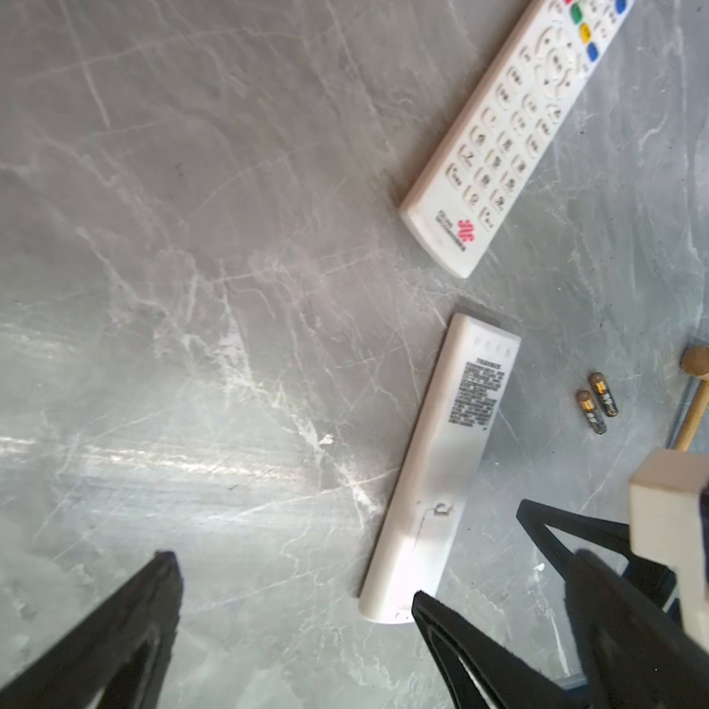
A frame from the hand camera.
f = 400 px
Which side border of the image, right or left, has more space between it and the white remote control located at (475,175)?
left
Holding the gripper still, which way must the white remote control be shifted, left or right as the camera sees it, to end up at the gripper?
left
